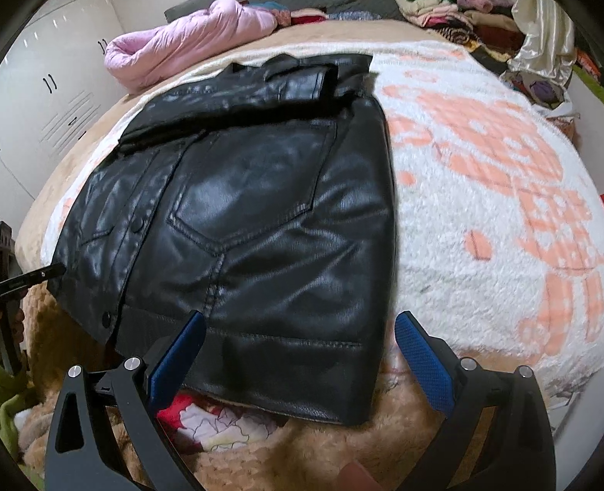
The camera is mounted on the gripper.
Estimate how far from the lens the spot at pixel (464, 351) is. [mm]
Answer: 104 mm
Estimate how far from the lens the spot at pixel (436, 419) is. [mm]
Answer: 90 mm
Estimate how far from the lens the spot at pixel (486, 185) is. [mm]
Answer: 154 mm
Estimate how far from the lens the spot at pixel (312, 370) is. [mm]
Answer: 107 mm
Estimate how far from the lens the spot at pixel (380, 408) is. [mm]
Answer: 103 mm
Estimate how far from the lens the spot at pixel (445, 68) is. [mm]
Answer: 319 mm
